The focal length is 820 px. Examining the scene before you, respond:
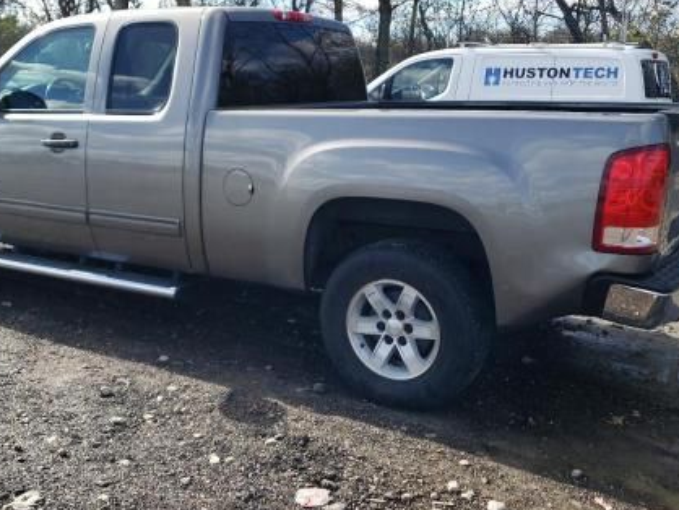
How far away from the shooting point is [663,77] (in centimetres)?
1040

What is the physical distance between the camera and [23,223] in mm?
5431

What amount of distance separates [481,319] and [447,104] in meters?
1.67

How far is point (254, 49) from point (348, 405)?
222cm

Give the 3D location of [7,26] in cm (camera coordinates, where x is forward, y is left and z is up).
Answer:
(2909, 1191, 819)

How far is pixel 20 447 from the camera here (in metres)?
3.70

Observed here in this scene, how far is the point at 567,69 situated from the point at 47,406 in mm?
7790

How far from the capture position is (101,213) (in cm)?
501

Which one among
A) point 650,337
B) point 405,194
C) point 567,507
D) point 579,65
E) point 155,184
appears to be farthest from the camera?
point 579,65

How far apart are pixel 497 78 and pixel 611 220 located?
7248 mm

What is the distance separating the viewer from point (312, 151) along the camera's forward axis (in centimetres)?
423

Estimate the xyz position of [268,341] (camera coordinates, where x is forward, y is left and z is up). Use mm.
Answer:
(5297, 458, -561)

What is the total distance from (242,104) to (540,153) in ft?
6.34

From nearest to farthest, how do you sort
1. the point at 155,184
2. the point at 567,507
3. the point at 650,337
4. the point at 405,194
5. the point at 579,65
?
the point at 567,507 < the point at 405,194 < the point at 155,184 < the point at 650,337 < the point at 579,65

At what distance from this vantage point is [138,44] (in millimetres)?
5006

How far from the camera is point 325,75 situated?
5.61 m

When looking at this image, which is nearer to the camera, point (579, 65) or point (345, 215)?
point (345, 215)

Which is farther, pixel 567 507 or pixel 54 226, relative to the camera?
pixel 54 226

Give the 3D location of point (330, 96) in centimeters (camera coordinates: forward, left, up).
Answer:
(568, 6, 110)

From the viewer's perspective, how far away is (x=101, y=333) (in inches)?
210

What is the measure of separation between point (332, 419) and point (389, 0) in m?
15.4

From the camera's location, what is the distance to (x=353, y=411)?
166 inches

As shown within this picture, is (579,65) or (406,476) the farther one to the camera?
(579,65)
